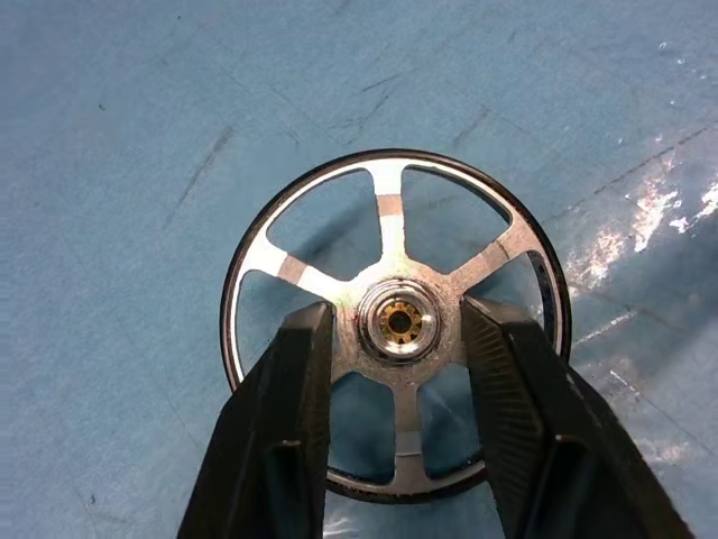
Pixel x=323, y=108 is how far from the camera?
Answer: 16.6 centimeters.
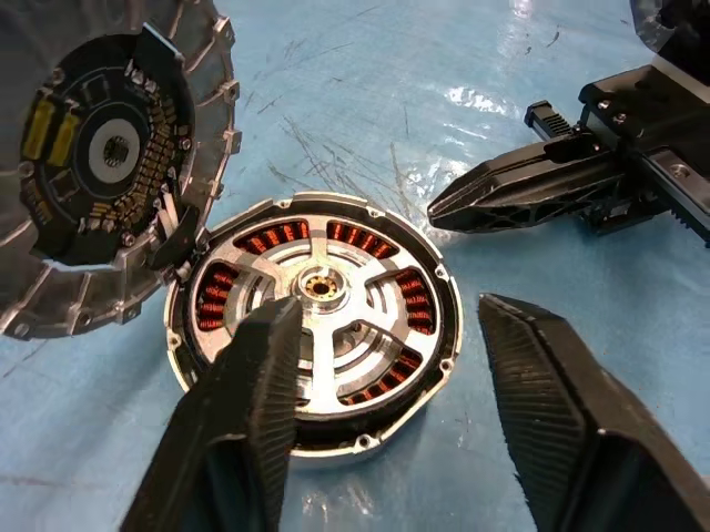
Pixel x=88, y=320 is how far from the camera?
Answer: 11.0 centimeters.
